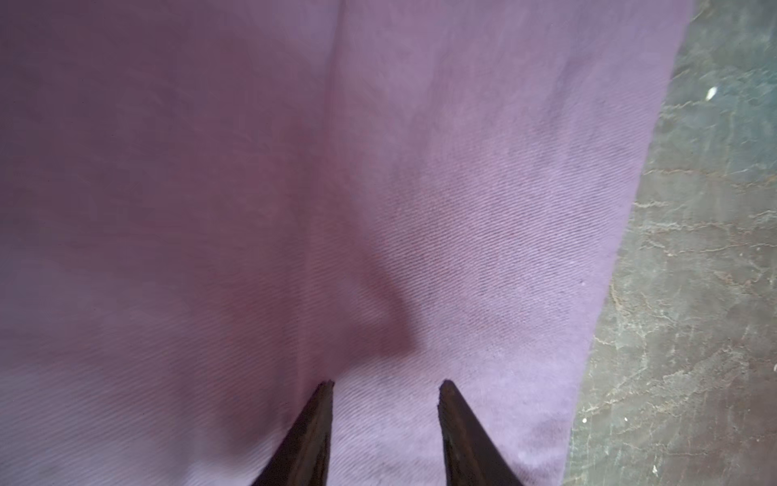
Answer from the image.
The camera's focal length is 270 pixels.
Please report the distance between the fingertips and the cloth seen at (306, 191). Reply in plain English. Distance is 7.2 centimeters.
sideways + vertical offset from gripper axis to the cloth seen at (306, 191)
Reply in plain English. It's 2.7 centimeters left and 6.0 centimeters up in the gripper's frame.
